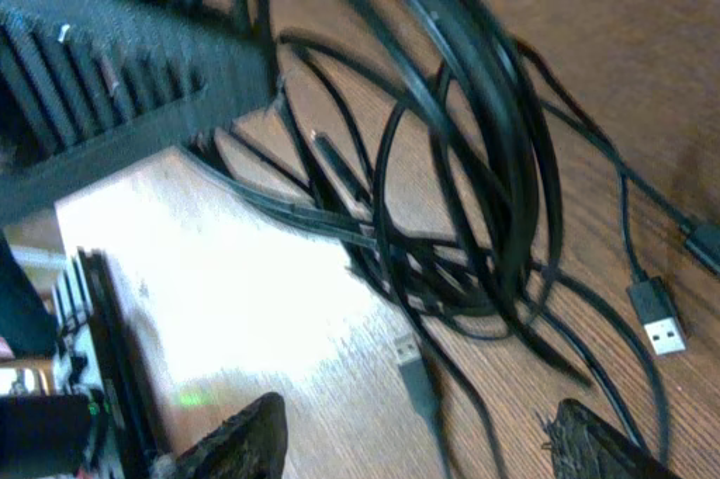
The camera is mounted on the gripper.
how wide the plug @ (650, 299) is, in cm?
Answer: roughly 1.4cm
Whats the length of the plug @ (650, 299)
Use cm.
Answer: roughly 2.9cm
